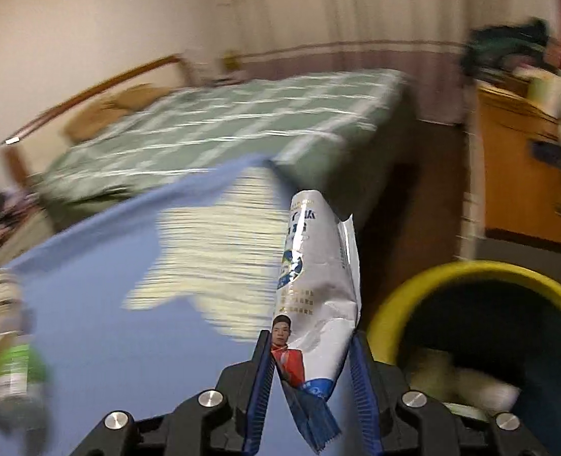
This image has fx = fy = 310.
how far away is the surface at [229, 264] from the camera in this shot
a) 0.184 m b) 0.289 m c) 0.456 m
b
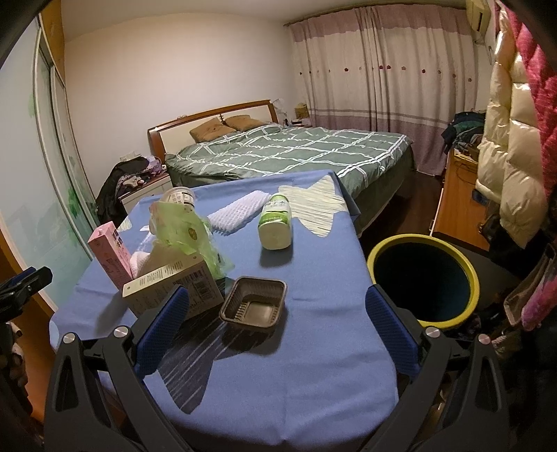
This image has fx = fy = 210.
how far away is the surface at [222, 64] from the camera in this shot
a) 4.405 m b) 2.274 m
b
